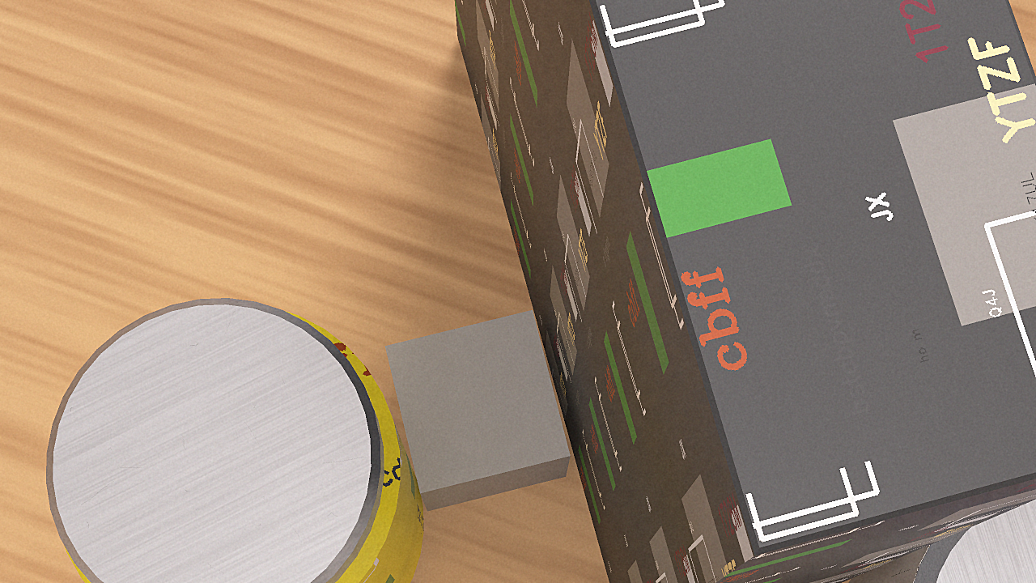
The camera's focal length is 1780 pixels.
**Give me the depth of the spot at x=802, y=356. [mm]**
247 millimetres, roughly.

**Please report the distance between the lens and the cube at x=478, y=410. [mm]**
488 millimetres, roughly.

**Now determine: the jar at x=231, y=456 or the spot at x=492, y=159, which is farther from the camera?**
The spot at x=492, y=159, it's more distant.

**Check whether the distance from the camera to the spot at x=214, y=135 is below 300 millimetres.**
No.

**Guess how far the spot at x=767, y=508 is from the lens. [mm]**
Roughly 242 millimetres.

**Along the viewing direction, how far away is the spot at x=680, y=231? [mm]**
That's 251 millimetres.

**In terms of distance to the camera, which is greater: the spot at x=403, y=348 or the spot at x=64, y=504?**
The spot at x=403, y=348 sits farther back.

